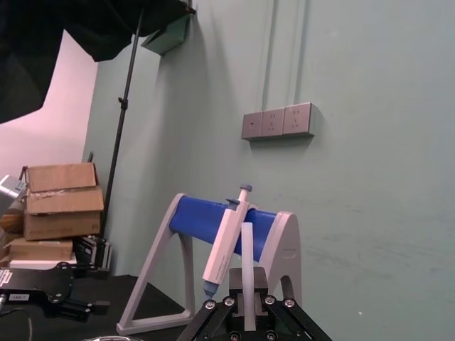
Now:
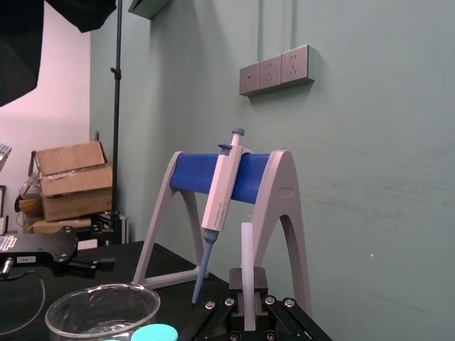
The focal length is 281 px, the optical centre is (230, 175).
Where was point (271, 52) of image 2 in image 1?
[274, 102]
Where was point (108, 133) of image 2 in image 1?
[103, 156]
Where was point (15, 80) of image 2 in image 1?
[23, 99]
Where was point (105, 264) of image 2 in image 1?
[99, 307]
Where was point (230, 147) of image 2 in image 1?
[238, 202]
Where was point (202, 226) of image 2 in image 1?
[204, 276]
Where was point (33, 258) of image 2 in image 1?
[27, 296]
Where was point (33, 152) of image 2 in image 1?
[25, 167]
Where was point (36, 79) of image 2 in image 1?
[43, 100]
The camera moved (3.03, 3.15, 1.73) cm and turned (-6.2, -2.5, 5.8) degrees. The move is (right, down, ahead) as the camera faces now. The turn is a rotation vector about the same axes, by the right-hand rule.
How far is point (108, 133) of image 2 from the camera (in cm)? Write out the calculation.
Same point in image 1: (103, 156)
Lens distortion: small
With the camera's turn undone = (103, 156) rotated by (6.2, 2.5, -5.8) degrees = (113, 138)
Parallax in x = 113 - 108 = 5 px, too small to triangulate
Depth ≈ 209.9 cm
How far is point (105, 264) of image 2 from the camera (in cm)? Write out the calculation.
Same point in image 1: (99, 307)
Lens distortion: small
With the camera's turn undone = (99, 307) rotated by (6.2, 2.5, -5.8) degrees = (131, 281)
Parallax in x = 131 - 105 = 26 px
Pixels from centre = 131 - 230 = -99 px
Depth = (focal length × move right - pixels from centre × move ahead) / parallax = (281 × 3.03 - (-99) × 1.73) / 26 = (851.43 - (-171.27)) / 26 = 1022.7 / 26 = 39.3 cm
